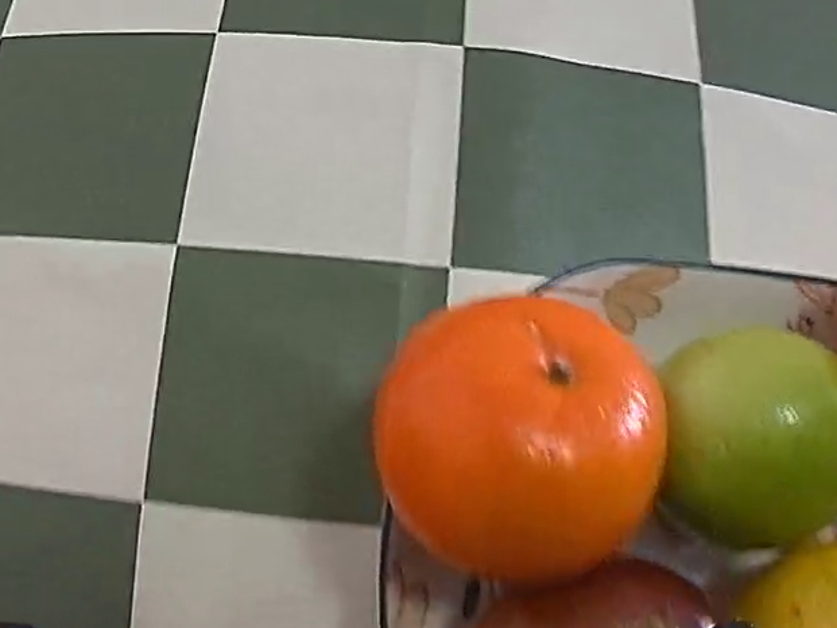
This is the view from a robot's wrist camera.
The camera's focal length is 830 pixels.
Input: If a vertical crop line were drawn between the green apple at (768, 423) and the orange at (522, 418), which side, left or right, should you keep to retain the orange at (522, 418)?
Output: Left.
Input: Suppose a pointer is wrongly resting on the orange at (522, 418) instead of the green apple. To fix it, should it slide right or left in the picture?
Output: Right.
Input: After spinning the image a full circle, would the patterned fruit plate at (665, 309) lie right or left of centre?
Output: Right.
